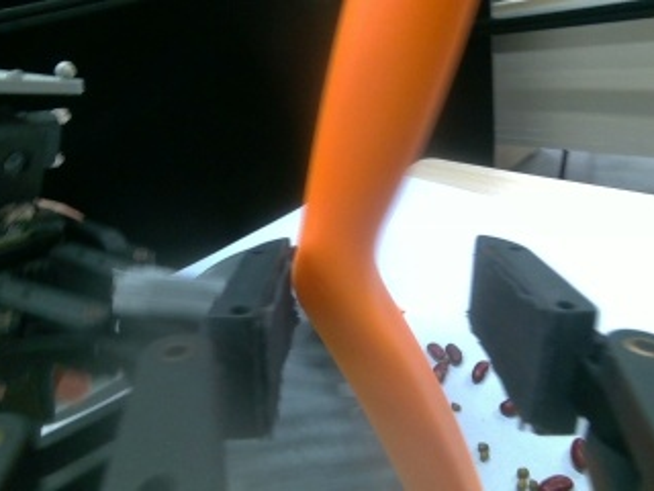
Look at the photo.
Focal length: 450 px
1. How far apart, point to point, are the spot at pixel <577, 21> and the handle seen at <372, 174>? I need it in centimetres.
The distance is about 120.7 centimetres.
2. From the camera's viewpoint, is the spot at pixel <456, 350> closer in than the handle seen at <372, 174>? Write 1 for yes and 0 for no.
0
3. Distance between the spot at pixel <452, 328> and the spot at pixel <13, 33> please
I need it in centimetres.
Roughly 70.4 centimetres in a straight line.
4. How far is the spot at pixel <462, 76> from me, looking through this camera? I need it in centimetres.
Around 116.8 centimetres.
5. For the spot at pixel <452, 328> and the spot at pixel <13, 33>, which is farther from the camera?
It would be the spot at pixel <13, 33>.
